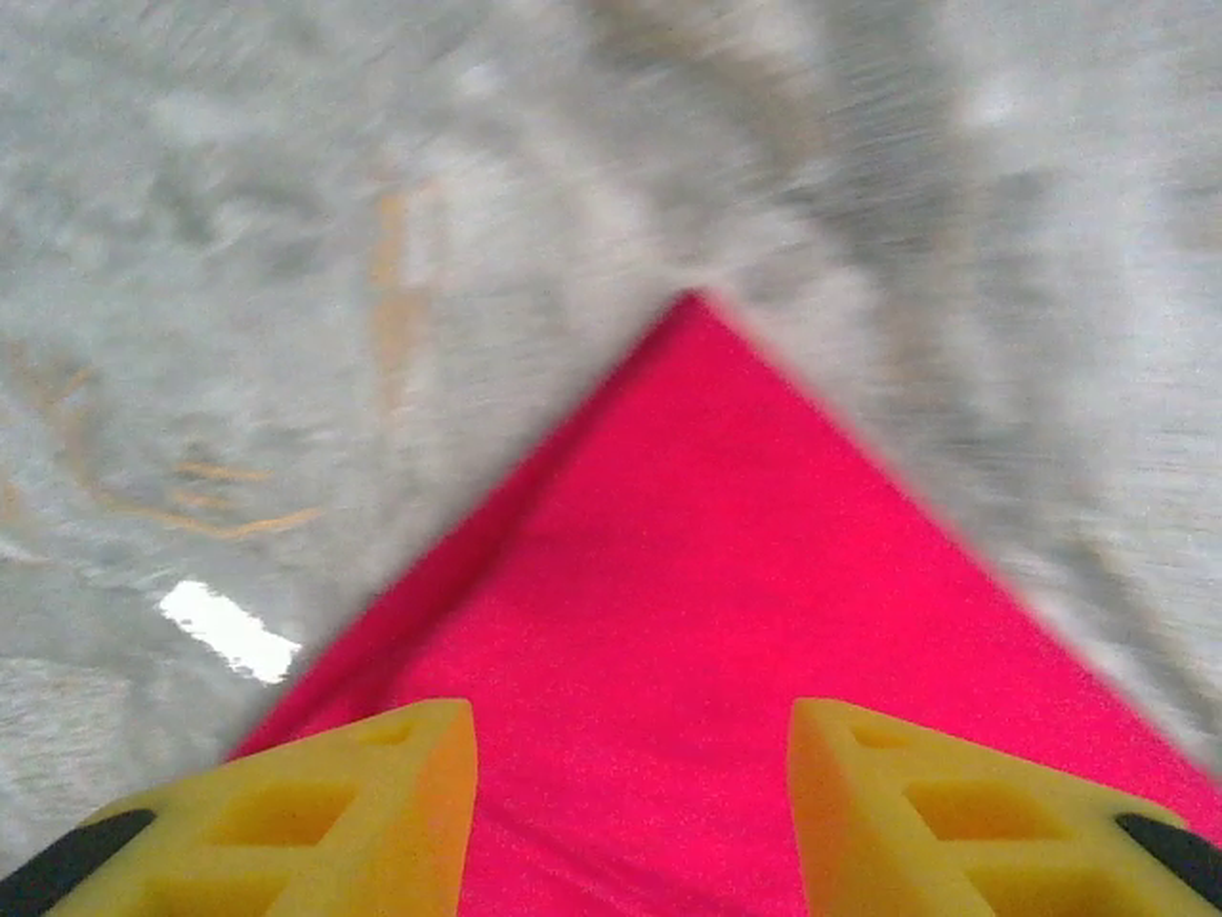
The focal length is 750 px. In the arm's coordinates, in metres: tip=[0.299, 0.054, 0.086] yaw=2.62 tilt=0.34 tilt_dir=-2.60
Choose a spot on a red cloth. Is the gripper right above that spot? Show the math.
Red cloth: at (697, 562)
Going straight down, the gripper lands at: (574, 571)
Gap right in the picture ≈ 0.027 m
Gap up in the picture ≈ 0.001 m
Picture right, in the arm's axes = (cos(yaw), sin(yaw)) = (cos(2.62), sin(2.62)) = (-0.867, 0.498)
Picture up, in the arm's axes = (-sin(yaw), cos(yaw)) = (-0.498, -0.867)
Move = gap right × picture right + gap up × picture up = 0.027 × (-0.867, 0.498) + 0.001 × (-0.498, -0.867) = (-0.024, 0.013) m
Goal = tip + move = (0.299, 0.054) + (-0.024, 0.013) = (0.275, 0.067) m
Distance to move = √((-0.024)² + 0.013²) = 0.027 m
Lined up (within 0.02 m)? 0.027 ≥ 0.02, so no
